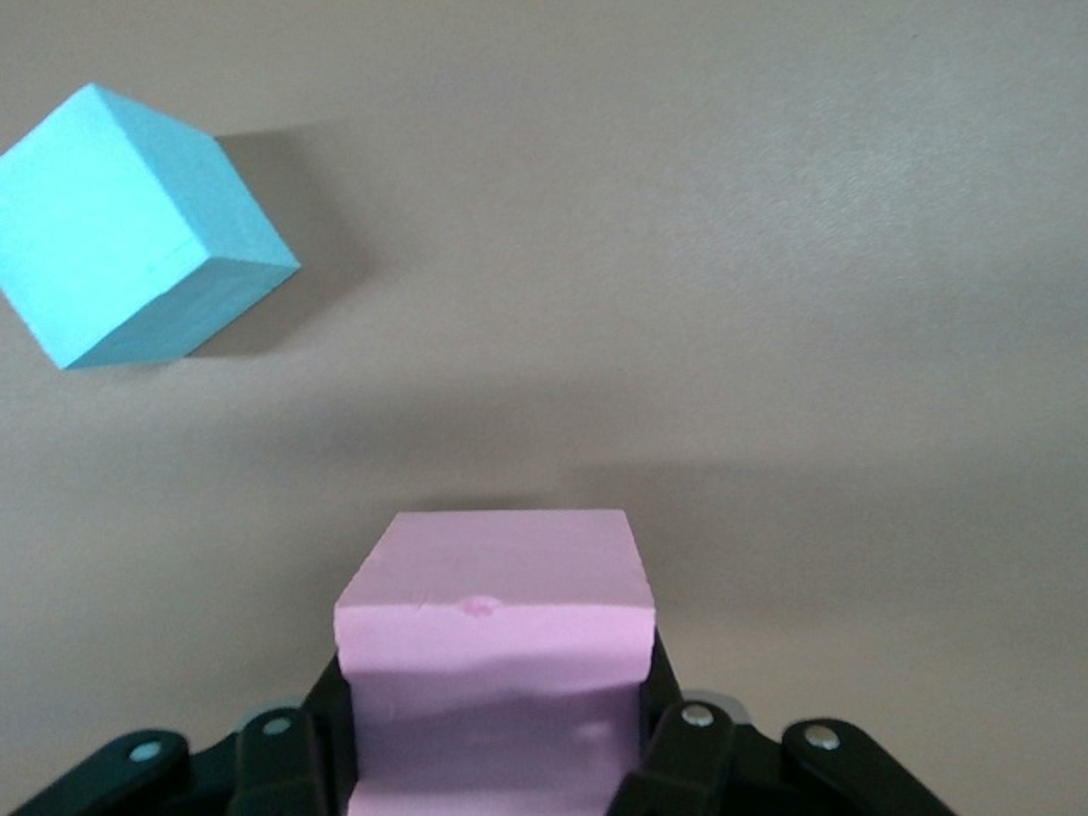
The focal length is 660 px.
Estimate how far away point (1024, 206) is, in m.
0.223
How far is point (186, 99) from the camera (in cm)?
24.0
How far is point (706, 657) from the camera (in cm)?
25.7
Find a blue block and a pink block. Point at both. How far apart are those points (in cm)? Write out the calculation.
Blue block: pixel (138, 245), depth ~ 18.9 cm
Pink block: pixel (497, 629), depth ~ 12.3 cm
Difference across the image ~ 14.1 cm
Depth difference = 18.9 - 12.3 = 6.6 cm
Total distance = sqrt(difference across the image**2 + depth difference**2) = sqrt(14.1**2 + 6.6**2) = 15.6 cm
